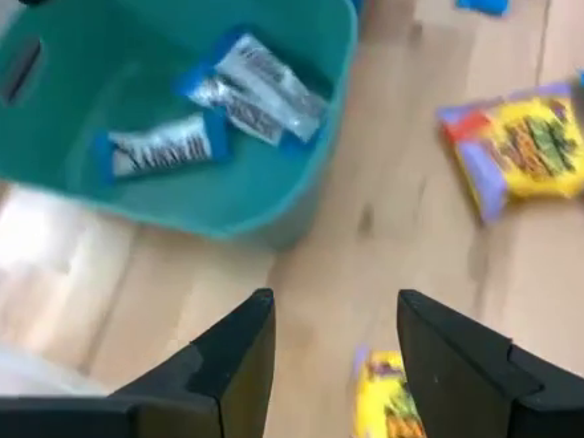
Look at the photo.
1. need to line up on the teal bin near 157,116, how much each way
Move the gripper 11.0 cm left and 2.9 cm up.
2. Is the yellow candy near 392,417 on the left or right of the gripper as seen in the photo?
I'm going with right.
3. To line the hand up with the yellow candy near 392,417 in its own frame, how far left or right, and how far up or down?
Aligning the claw with the yellow candy near 392,417 in the gripper's own frame takes 3.4 cm right and 9.7 cm down.
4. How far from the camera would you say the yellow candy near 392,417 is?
Roughly 20.3 cm.
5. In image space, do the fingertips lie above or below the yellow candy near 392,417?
The fingertips appear above the yellow candy near 392,417 in the photo.
